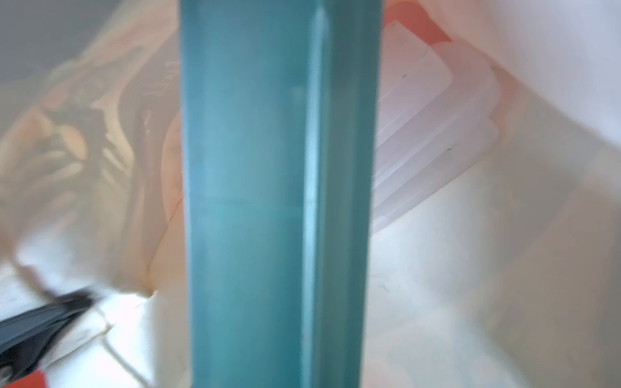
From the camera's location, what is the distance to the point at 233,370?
55 millimetres

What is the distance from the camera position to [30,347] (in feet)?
0.454

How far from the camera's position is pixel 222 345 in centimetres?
5.5

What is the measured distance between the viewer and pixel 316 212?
2.10 inches

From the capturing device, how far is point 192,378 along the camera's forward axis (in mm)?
56

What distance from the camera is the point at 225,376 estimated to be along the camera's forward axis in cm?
5.6
